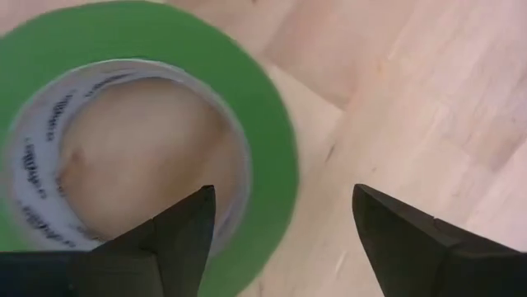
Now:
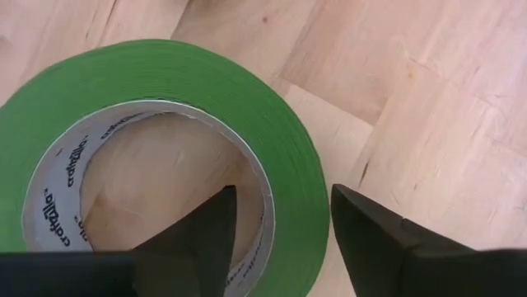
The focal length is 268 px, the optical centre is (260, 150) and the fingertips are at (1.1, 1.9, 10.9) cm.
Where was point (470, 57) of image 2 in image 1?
[431, 58]
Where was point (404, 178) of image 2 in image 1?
[365, 161]
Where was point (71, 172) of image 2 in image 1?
[52, 125]
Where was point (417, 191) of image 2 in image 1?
[375, 174]
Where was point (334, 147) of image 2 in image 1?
[304, 125]
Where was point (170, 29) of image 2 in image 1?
out of view
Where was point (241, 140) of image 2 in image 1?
[225, 107]
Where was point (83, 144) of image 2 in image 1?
[67, 99]
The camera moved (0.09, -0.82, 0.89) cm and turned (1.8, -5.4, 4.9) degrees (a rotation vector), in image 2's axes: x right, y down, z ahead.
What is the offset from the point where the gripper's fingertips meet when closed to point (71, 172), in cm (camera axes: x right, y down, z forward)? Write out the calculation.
In image 1: (52, 125)
Lens distortion: small
Corrected for the turn = (52, 125) rotated by (-1.8, 5.4, -4.9) degrees = (89, 150)
Shift in y = 150 - 172 = -22 px
Pixels from centre = 150 - 150 = 0 px
Depth = (focal length * move down - pixels from centre * move ahead) / shift = (268 * (-0.82) - 0 * 0.89) / (-22) = (-219.76 - 0) / (-22) = -219.76 / (-22) = 10.0 cm
Right of the camera = (x - centre x) * depth / focal length = (71 - 260) * 10.0 / 268 = -7.1 cm
Down from the camera = (y - centre y) * depth / focal length = (172 - 150) * 10.0 / 268 = 0.8 cm
From the fingertips = (right, down, depth) - fingertips = (-7.1, 0.8, 10.0) - (1.1, 1.9, 10.9) = (-8.2, -1.1, -0.9) cm
Between the fingers? no
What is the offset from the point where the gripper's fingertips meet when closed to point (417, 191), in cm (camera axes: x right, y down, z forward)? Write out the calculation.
In image 1: (375, 174)
Lens distortion: small
Corrected for the turn = (375, 174) rotated by (-1.8, 5.4, -4.9) degrees = (409, 172)
Shift in y = 172 - 191 = -19 px
Pixels from centre = 172 - 150 = 22 px
Depth = (focal length * move down - pixels from centre * move ahead) / shift = (268 * (-0.82) - 22 * 0.89) / (-19) = (-219.76 - 19.58) / (-19) = -239.34 / (-19) = 12.6 cm
Right of the camera = (x - centre x) * depth / focal length = (417 - 260) * 12.6 / 268 = 7.4 cm
Down from the camera = (y - centre y) * depth / focal length = (191 - 150) * 12.6 / 268 = 1.9 cm
From the fingertips = (right, down, depth) - fingertips = (7.4, 1.9, 12.6) - (1.1, 1.9, 10.9) = (6.3, 0.0, 1.7) cm
Between the fingers? no
